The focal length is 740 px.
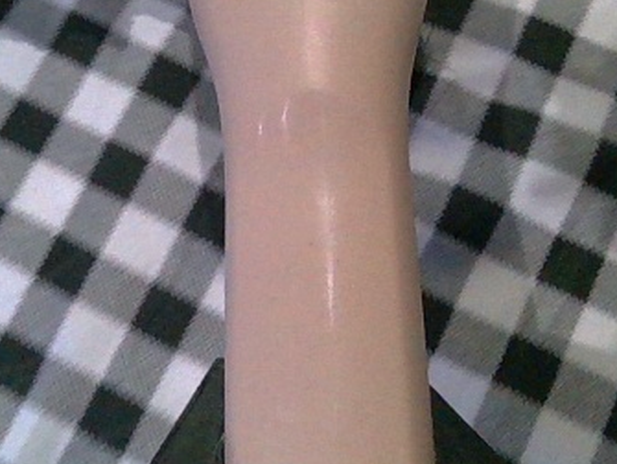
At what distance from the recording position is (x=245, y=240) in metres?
0.085

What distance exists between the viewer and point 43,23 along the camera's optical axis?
0.467 feet

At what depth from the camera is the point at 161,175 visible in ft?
0.457

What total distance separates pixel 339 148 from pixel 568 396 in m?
0.079

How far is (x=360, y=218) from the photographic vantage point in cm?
8.4

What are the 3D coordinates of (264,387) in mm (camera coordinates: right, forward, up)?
(-5, 78, -17)

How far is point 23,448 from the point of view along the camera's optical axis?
0.420ft

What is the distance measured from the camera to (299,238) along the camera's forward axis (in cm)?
8.2

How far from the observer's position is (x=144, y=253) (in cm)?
13.6

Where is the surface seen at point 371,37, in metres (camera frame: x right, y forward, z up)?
(0.008, 0.091, 0.024)

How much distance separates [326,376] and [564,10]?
112 mm

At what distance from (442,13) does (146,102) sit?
63 mm

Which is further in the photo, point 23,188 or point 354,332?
point 23,188

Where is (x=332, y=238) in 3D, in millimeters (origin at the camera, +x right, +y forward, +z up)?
(3, 82, -1)

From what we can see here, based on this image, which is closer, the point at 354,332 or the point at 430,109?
the point at 354,332

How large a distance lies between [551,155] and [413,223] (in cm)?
6.9

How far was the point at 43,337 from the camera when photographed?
0.432 ft

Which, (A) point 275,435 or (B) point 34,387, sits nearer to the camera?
(A) point 275,435

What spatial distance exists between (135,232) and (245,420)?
0.067m

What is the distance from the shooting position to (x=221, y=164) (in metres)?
0.142

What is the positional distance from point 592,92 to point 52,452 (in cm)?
12.5
